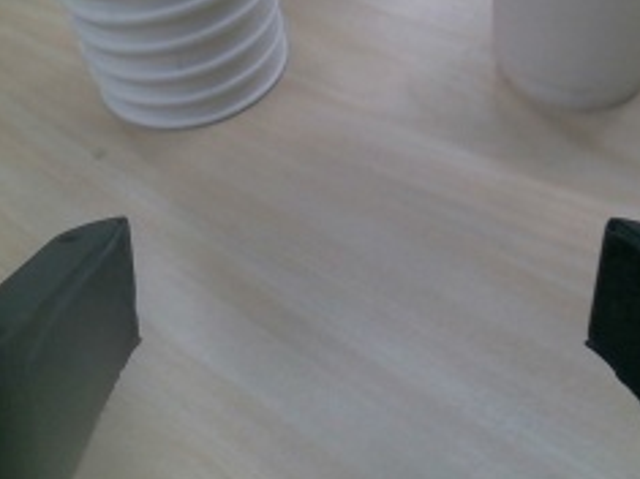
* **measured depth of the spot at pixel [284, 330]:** 183 millimetres
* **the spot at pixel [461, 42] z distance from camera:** 259 millimetres
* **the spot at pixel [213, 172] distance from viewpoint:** 226 millimetres
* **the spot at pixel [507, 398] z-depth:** 164 millimetres
